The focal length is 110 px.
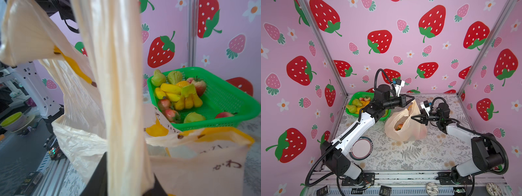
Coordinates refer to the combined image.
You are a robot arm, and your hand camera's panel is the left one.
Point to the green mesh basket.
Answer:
(231,105)

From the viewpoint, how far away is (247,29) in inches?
16.71

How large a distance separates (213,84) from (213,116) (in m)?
0.124

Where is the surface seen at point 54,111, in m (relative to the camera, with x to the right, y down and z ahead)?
(-0.304, 0.052, 0.419)

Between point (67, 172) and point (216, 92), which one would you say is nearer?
point (67, 172)

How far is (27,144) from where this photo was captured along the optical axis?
535 millimetres

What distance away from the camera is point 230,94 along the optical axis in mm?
383

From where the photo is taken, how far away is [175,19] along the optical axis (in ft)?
2.072

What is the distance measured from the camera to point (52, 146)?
458 mm

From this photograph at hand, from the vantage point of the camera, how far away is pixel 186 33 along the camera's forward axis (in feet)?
2.210

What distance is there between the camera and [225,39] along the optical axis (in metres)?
0.510

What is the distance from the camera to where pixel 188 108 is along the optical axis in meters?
0.435

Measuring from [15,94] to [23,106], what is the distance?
0.562 feet

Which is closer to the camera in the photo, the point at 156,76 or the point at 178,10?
the point at 156,76

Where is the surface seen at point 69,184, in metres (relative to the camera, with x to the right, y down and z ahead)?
(-0.194, 0.256, 0.339)

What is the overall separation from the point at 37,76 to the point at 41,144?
337 mm

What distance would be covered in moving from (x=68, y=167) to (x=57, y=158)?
7.6 cm

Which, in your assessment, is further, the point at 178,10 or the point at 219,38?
the point at 178,10
